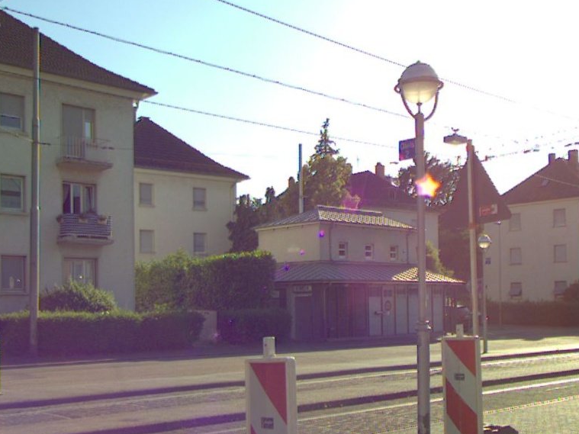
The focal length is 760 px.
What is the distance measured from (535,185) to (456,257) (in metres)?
14.2

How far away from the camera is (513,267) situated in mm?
66983

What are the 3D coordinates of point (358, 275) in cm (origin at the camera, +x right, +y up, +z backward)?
(305, -253, -3395)

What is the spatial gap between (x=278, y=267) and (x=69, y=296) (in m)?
12.8

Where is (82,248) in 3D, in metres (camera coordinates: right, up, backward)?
(-8.12, -1.19, -29.27)

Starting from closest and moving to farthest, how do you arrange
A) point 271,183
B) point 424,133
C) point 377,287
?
point 424,133 < point 377,287 < point 271,183

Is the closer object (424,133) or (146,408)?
(424,133)

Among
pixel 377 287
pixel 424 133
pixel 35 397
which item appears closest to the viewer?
pixel 424 133

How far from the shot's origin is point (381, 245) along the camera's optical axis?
3874cm

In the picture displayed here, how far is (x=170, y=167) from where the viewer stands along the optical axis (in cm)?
4867

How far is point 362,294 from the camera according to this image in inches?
1382

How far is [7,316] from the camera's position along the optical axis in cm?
2290

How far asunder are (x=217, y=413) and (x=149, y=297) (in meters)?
26.6

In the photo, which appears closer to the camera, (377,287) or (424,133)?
(424,133)

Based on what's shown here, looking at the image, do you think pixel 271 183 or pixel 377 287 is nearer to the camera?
pixel 377 287

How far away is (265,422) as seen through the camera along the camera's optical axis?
32.5 ft

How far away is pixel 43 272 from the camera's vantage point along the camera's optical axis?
1104 inches

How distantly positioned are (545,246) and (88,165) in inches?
1815

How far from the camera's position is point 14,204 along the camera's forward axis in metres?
27.8

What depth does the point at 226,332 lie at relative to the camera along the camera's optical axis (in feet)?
96.7

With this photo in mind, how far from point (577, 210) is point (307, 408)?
57.2 m

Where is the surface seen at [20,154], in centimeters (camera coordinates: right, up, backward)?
(-1000, 222, -2787)

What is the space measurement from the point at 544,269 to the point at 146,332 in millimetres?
47187
